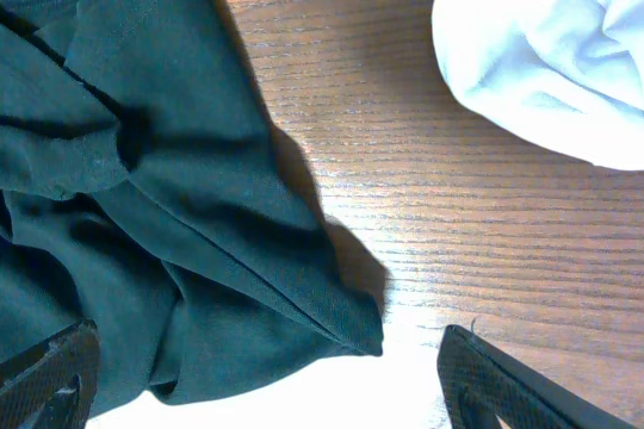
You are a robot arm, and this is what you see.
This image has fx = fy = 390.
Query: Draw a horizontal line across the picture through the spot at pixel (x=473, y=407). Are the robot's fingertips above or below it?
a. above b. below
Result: a.
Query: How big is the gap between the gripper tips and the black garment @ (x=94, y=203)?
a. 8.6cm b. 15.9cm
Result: b.
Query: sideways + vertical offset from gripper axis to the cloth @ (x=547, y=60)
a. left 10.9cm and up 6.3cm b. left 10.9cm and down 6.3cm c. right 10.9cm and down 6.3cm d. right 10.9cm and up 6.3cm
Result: d.
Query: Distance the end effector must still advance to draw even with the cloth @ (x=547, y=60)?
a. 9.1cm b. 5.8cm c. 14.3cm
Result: a.
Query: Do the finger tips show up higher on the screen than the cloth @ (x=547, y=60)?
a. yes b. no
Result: b.
